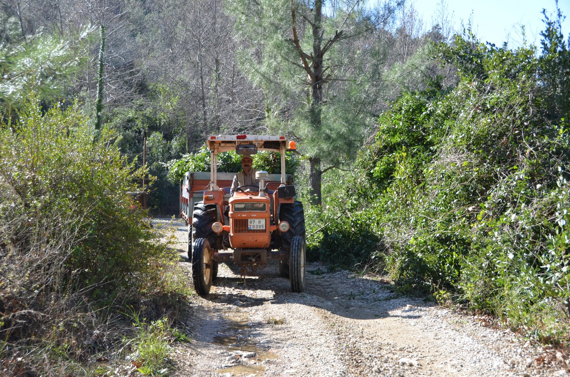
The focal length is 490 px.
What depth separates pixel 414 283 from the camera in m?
7.11

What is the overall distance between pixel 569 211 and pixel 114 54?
2642 centimetres

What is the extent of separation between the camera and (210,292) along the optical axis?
724cm

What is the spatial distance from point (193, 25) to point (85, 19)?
6.08 m

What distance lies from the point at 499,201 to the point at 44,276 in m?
5.09

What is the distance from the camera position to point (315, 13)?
1113 centimetres

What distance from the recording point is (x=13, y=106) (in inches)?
240

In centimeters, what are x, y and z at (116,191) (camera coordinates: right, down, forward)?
(-196, 3, 571)

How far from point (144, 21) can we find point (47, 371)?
34.7 meters

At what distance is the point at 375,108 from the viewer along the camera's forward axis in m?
12.1

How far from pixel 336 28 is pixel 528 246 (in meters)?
7.42

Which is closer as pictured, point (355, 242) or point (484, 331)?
point (484, 331)

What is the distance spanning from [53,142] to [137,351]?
2.49m

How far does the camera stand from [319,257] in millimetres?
9812

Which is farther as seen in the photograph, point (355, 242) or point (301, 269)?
point (355, 242)

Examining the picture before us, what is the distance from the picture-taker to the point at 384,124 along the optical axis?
10258mm

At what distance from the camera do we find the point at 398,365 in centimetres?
449

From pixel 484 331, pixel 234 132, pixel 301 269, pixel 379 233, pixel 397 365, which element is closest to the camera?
pixel 397 365

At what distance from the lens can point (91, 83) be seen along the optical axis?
2523cm

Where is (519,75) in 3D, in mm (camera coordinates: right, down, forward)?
(3118, -1503, 6516)

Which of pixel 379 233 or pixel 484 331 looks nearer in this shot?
pixel 484 331

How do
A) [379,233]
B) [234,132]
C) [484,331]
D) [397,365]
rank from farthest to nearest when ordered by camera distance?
[234,132]
[379,233]
[484,331]
[397,365]

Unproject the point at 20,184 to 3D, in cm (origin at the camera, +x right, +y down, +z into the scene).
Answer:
(-263, -4, 488)
